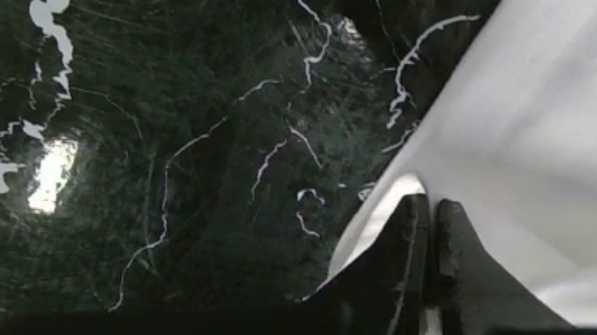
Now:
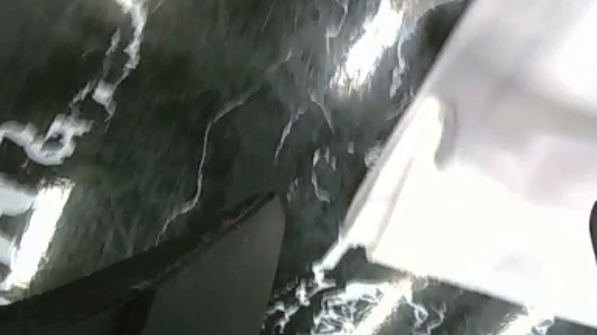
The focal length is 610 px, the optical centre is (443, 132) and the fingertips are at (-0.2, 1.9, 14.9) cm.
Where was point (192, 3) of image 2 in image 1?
[130, 29]
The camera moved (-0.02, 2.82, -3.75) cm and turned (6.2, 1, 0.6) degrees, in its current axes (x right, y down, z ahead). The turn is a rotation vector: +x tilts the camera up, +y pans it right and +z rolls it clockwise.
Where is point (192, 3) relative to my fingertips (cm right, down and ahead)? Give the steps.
Match in image 1: (130, 29)
Lens distortion: small
Corrected for the turn = (130, 29) rotated by (-6.2, -1, -0.6) degrees = (120, 99)
Disparity in y = 99 - 3 = 96 px
Pixels from centre = 99 - 132 = -33 px
Depth = (focal length × move down - pixels from centre × move ahead) / disparity = (610 × 2.82 - (-33) × (-3.75)) / 96 = (1720.2 - 123.75) / 96 = 1596.45 / 96 = 16.6 cm
Right of the camera = (x - centre x) × depth / focal length = (192 - 443) × 16.6 / 610 = -6.8 cm
Down from the camera = (y - centre y) × depth / focal length = (3 - 132) × 16.6 / 610 = -3.5 cm
From the fingertips = (right, down, depth) - fingertips = (-6.8, -3.5, 16.6) - (-0.2, 1.9, 14.9) = (-6.6, -5.4, 1.7) cm
Between the fingers? no
